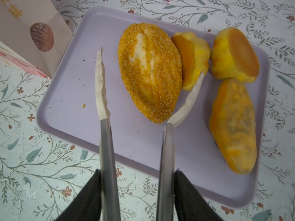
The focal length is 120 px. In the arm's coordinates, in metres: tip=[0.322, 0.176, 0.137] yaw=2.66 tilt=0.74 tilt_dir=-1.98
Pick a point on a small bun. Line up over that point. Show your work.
Small bun: at (193, 57)
Spot straight below the gripper: (143, 159)
Gap right in the image ≈ 0.078 m
Gap up in the image ≈ 0.136 m
Image right, in the arm's axes = (cos(yaw), sin(yaw)) = (cos(2.66), sin(2.66)) = (-0.886, 0.463)
Image up, in the arm's axes = (-sin(yaw), cos(yaw)) = (-0.463, -0.886)
Move = gap right * image right + gap up * image up = 0.078 * (-0.886, 0.463) + 0.136 * (-0.463, -0.886) = (-0.132, -0.084) m
Target = tip + move = (0.322, 0.176) + (-0.132, -0.084) = (0.190, 0.092) m
Distance to move = sqrt((-0.132)^2 + (-0.084)^2) = 0.156 m
Lined up already (within 0.02 m)? 0.156 >= 0.02, so no
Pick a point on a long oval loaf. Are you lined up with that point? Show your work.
Long oval loaf: at (234, 126)
Spot straight below the gripper: (143, 159)
Gap right in the image ≈ 0.133 m
Gap up in the image ≈ 0.046 m
Image right, in the arm's axes = (cos(yaw), sin(yaw)) = (cos(2.66), sin(2.66)) = (-0.886, 0.463)
Image up, in the arm's axes = (-sin(yaw), cos(yaw)) = (-0.463, -0.886)
Move = gap right * image right + gap up * image up = 0.133 * (-0.886, 0.463) + 0.046 * (-0.463, -0.886) = (-0.139, 0.021) m
Target = tip + move = (0.322, 0.176) + (-0.139, 0.021) = (0.183, 0.197) m
Distance to move = sqrt((-0.139)^2 + 0.021^2) = 0.141 m
Lined up (within 0.02 m)? 0.141 >= 0.02, so no
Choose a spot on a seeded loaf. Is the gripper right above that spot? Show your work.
Seeded loaf: at (149, 77)
Spot straight below the gripper: (143, 159)
Gap right in the image ≈ 0.013 m
Gap up in the image ≈ 0.108 m
Image right, in the arm's axes = (cos(yaw), sin(yaw)) = (cos(2.66), sin(2.66)) = (-0.886, 0.463)
Image up, in the arm's axes = (-sin(yaw), cos(yaw)) = (-0.463, -0.886)
Move = gap right * image right + gap up * image up = 0.013 * (-0.886, 0.463) + 0.108 * (-0.463, -0.886) = (-0.062, -0.090) m
Target = tip + move = (0.322, 0.176) + (-0.062, -0.090) = (0.260, 0.086) m
Distance to move = sqrt((-0.062)^2 + (-0.090)^2) = 0.109 m
Lined up (within 0.02 m)? 0.109 >= 0.02, so no
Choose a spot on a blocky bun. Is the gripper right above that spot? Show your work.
Blocky bun: at (234, 55)
Spot straight below the gripper: (143, 159)
Gap right in the image ≈ 0.138 m
Gap up in the image ≈ 0.140 m
Image right, in the arm's axes = (cos(yaw), sin(yaw)) = (cos(2.66), sin(2.66)) = (-0.886, 0.463)
Image up, in the arm's axes = (-sin(yaw), cos(yaw)) = (-0.463, -0.886)
Move = gap right * image right + gap up * image up = 0.138 * (-0.886, 0.463) + 0.140 * (-0.463, -0.886) = (-0.187, -0.060) m
Target = tip + move = (0.322, 0.176) + (-0.187, -0.060) = (0.135, 0.116) m
Distance to move = sqrt((-0.187)^2 + (-0.060)^2) = 0.196 m
Lined up (within 0.02 m)? 0.196 >= 0.02, so no
